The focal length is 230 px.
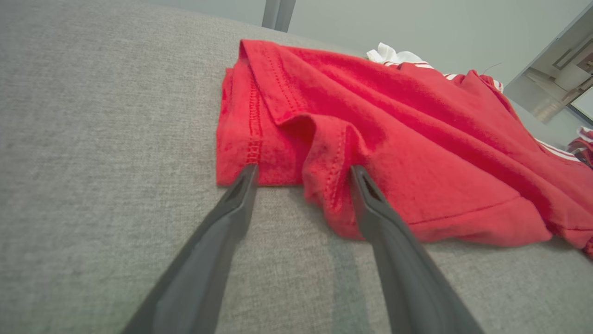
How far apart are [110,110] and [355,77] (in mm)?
143

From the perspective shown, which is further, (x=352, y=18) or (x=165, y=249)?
(x=352, y=18)

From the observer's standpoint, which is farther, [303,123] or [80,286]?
[303,123]

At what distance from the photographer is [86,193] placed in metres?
0.082

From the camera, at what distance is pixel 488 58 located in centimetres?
78.8

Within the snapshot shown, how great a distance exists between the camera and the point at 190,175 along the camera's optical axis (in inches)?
3.93

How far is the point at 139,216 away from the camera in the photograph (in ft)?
0.271

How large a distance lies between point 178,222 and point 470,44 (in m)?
0.979

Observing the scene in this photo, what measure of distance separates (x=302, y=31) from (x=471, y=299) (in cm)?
62.8

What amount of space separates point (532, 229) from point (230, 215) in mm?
166

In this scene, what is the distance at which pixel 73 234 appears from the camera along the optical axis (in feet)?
0.238

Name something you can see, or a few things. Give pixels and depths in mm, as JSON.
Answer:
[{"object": "bunched red hem", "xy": [296, 148], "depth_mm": 112}]

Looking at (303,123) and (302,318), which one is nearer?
(302,318)

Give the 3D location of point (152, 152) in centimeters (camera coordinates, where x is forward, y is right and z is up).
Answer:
(10.1, -6.6, 0.3)

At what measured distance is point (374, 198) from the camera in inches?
3.36

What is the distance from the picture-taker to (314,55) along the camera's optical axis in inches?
5.99

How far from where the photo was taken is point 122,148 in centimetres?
9.8

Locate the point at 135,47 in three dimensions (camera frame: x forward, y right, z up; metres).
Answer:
(0.147, -0.109, 0.075)
